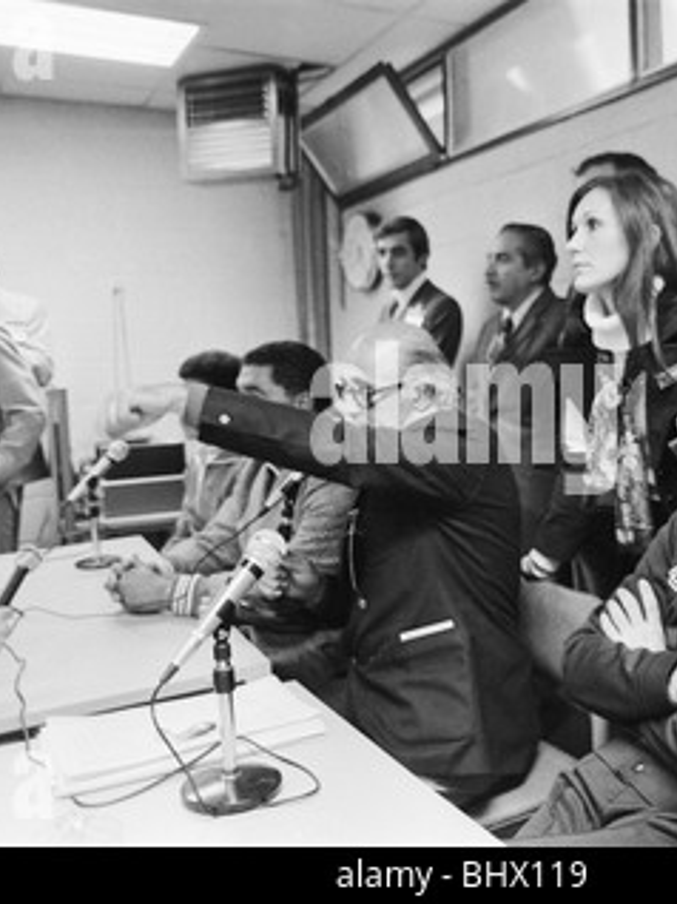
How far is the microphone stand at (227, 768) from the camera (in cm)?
113.9
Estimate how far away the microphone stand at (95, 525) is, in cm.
244.1
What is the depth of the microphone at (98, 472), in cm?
177.5
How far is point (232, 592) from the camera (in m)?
1.14
